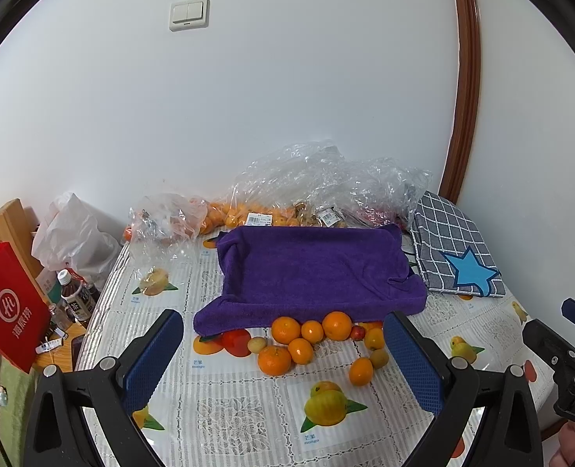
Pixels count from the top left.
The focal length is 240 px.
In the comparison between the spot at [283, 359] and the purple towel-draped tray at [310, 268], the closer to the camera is the spot at [283, 359].
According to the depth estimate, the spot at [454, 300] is 37.6 centimetres from the camera.
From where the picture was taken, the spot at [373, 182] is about 53.2 centimetres away.
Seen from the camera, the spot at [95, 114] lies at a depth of 41.1 centimetres.
